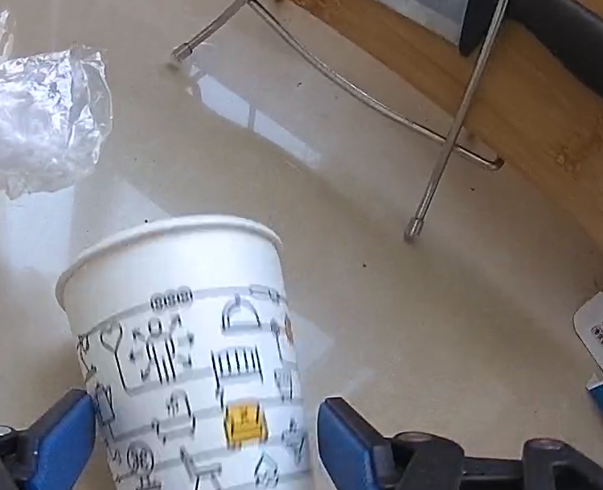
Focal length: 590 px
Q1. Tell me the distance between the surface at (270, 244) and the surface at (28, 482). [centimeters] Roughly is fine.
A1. 8 cm.

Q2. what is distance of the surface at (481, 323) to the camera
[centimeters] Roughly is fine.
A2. 28 cm.

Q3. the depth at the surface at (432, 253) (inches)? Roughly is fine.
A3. 11 in.

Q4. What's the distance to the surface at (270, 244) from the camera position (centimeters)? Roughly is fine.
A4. 14 cm.

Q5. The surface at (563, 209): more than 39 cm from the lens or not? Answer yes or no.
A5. No.

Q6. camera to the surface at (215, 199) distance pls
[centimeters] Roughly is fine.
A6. 25 cm.

